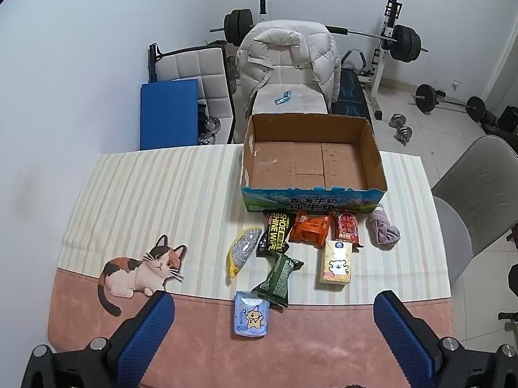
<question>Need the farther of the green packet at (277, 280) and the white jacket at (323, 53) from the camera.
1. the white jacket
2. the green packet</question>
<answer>1</answer>
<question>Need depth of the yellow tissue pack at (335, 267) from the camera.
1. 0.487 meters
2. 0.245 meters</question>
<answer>1</answer>
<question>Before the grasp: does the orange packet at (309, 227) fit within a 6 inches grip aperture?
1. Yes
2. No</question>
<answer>1</answer>
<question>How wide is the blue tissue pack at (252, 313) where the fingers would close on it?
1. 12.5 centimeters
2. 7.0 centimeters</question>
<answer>2</answer>
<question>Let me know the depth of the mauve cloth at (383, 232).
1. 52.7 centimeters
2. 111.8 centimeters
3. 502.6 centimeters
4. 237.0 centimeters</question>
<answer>1</answer>
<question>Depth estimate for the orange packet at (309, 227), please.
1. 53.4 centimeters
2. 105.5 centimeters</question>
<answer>1</answer>
